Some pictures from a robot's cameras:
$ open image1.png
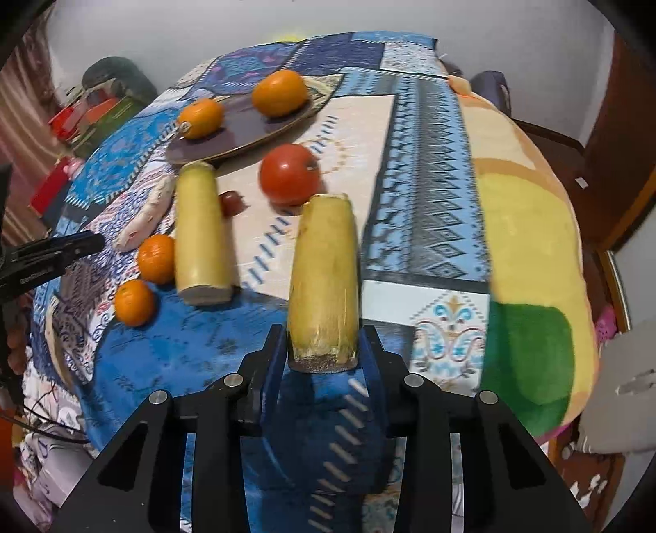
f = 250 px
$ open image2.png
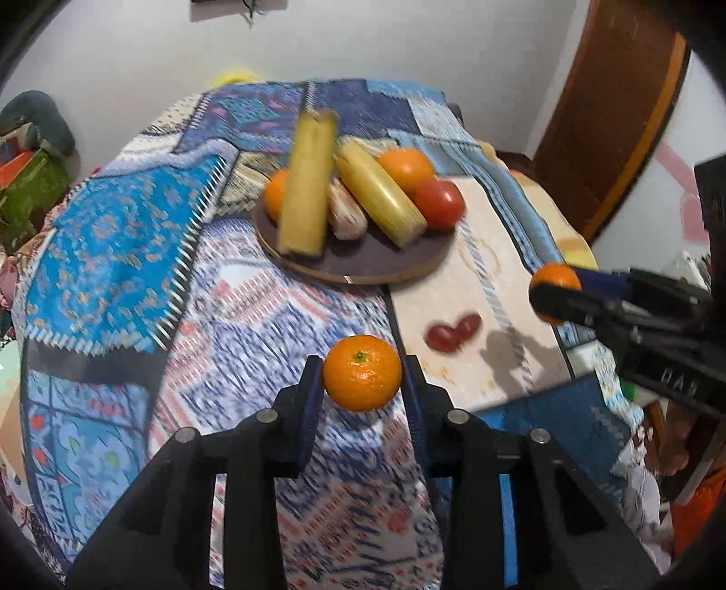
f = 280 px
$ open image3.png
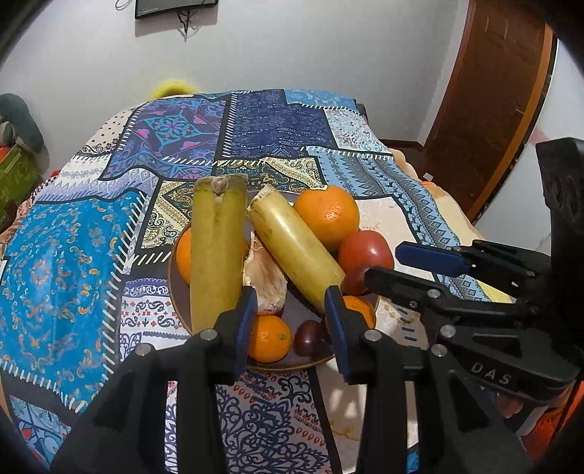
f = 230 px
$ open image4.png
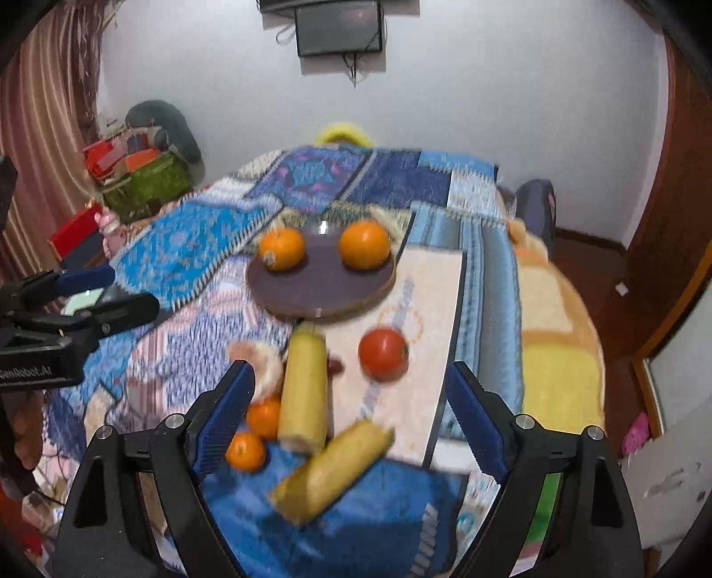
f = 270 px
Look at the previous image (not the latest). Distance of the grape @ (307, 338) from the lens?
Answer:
~14.4 centimetres
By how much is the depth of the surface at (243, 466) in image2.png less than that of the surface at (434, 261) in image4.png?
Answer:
31.5 centimetres
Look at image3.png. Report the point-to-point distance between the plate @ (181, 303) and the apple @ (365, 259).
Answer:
~15.0 centimetres
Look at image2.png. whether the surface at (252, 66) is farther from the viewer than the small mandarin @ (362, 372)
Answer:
yes
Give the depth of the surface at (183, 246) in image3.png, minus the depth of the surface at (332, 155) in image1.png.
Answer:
-5.9 centimetres
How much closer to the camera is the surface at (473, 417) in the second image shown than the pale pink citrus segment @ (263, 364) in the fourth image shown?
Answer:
15.5 centimetres
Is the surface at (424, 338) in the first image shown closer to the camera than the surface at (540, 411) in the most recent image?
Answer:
yes
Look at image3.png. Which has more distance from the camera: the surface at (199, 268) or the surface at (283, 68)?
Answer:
the surface at (283, 68)
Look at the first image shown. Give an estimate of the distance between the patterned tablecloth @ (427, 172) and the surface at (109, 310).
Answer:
~29.2 centimetres
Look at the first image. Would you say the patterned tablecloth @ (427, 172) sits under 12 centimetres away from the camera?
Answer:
no
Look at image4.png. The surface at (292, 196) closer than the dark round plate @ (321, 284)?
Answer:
no
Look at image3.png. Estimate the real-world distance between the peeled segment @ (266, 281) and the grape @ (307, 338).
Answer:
~4.9 centimetres
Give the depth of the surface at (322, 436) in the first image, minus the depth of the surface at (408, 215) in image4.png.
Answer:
-36.3 centimetres
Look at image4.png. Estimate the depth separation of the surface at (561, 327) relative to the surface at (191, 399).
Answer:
~5.0 centimetres
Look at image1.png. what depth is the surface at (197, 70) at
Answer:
~43.2 centimetres
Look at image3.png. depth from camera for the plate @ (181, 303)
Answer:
~15.9 centimetres
